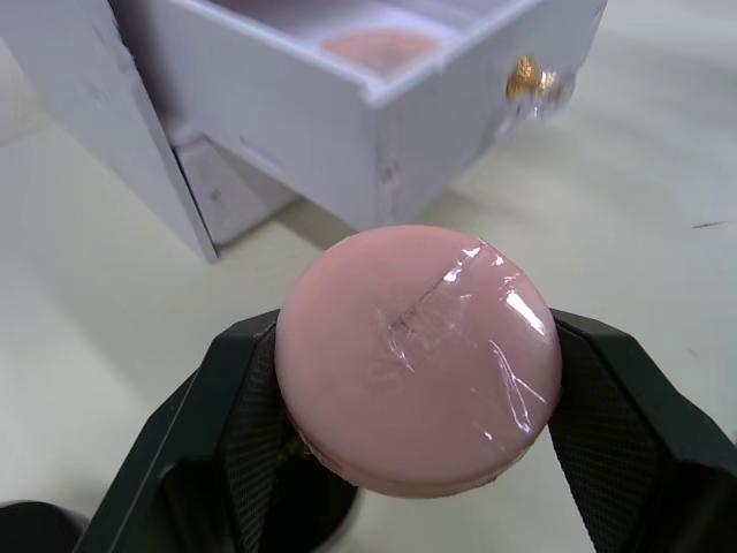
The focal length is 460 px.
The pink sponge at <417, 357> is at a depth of three inches.
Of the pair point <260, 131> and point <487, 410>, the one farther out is point <260, 131>.
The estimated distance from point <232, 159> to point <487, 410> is six inches.
